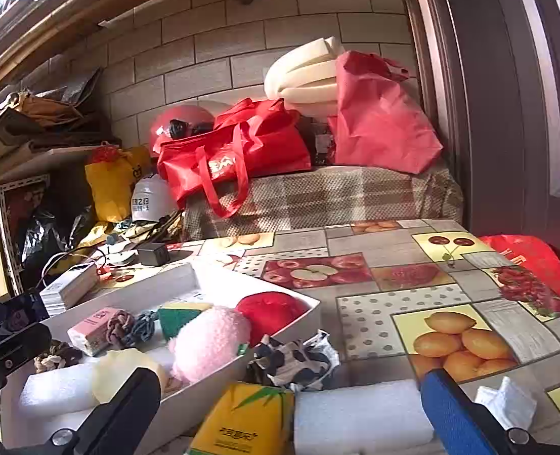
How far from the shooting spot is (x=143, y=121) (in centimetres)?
113.0

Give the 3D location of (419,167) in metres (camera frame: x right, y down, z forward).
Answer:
(0.315, -0.148, 0.659)

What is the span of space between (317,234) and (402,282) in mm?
267

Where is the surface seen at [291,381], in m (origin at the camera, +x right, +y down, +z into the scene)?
(0.007, 0.104, 0.194)

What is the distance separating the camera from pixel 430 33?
0.708m

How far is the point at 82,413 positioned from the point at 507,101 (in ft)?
3.284

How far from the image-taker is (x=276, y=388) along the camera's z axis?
7.60 inches

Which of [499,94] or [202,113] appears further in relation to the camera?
[202,113]

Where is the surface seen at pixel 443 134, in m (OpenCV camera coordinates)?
(0.454, -0.279, 0.773)

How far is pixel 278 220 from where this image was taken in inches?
31.54

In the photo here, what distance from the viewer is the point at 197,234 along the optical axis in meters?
0.850

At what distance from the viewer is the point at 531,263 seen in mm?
529

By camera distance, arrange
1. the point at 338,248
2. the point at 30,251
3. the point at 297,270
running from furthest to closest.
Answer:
the point at 30,251 > the point at 338,248 > the point at 297,270

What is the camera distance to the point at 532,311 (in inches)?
9.78

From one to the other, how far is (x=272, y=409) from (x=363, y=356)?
0.374 feet

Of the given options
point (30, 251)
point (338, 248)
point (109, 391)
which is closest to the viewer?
point (109, 391)

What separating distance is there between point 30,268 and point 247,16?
4.045ft

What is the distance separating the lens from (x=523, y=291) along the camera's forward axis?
0.291 meters

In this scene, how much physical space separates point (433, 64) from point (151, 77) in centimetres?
101.4

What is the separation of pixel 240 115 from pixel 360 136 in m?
0.322

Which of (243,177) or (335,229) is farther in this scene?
(243,177)

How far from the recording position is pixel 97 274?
1.813 feet

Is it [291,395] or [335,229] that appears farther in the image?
[335,229]
